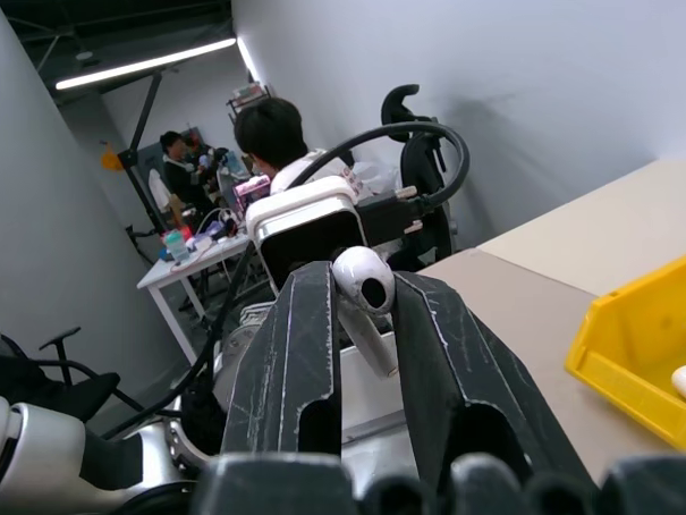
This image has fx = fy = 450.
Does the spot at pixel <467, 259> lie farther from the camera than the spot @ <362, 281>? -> yes
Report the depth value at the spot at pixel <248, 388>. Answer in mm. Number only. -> 61
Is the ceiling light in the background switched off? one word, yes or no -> No
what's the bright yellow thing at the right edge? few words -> a yellow plastic bin
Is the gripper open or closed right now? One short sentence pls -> The gripper is mostly closed, with its fingers pinching a small white object.
